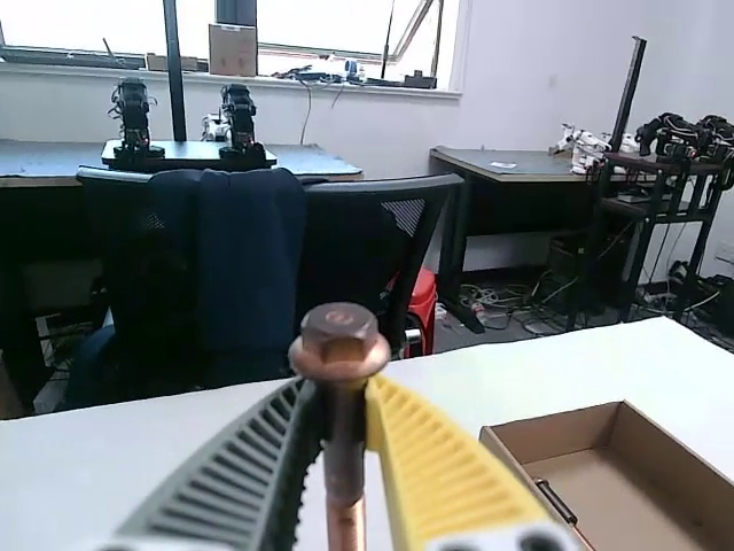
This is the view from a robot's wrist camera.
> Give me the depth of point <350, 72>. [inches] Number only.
97.9
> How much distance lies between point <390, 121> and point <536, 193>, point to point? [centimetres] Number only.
85.2
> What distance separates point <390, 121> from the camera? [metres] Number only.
2.563
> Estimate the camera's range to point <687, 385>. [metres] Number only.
0.672
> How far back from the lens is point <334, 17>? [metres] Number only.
2.435
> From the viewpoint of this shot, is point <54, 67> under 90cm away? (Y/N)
N
